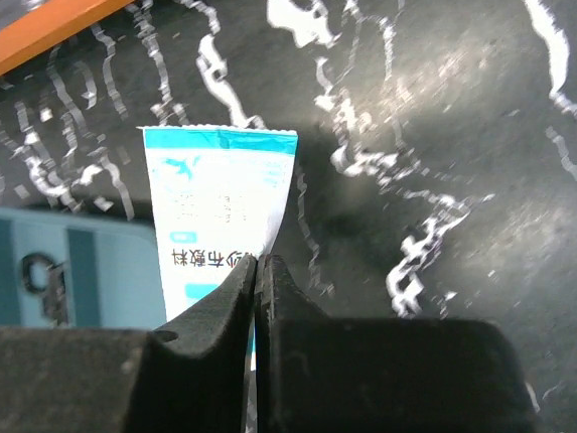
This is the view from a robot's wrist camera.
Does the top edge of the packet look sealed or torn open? The top edge of the packet looks sealed.
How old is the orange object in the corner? Can't tell from the photo.
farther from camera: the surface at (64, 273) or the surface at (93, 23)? the surface at (64, 273)
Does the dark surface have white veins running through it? Yes, it does.
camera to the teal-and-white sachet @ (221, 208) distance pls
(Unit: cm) approximately 14.9 cm
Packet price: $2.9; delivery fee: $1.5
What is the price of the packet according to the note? The packet's price is $2.9.
